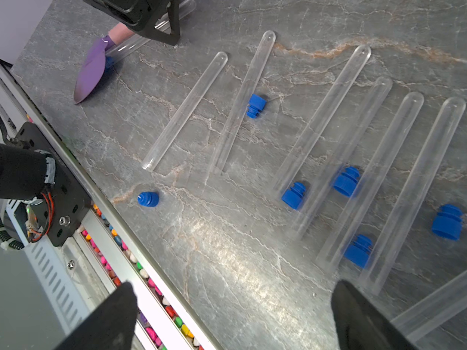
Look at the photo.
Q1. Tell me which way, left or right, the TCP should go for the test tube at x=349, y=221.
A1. right

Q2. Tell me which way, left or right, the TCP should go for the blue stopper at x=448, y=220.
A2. right

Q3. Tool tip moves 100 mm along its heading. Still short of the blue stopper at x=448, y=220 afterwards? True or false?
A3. false

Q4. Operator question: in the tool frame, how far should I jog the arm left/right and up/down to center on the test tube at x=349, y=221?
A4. 94 mm to the right / 49 mm down

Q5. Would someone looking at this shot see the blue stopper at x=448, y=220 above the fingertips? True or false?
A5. true

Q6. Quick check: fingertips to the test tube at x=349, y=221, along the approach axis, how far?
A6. 99 mm

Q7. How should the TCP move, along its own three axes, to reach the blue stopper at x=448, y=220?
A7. 148 mm to the right / 27 mm down / 75 mm forward

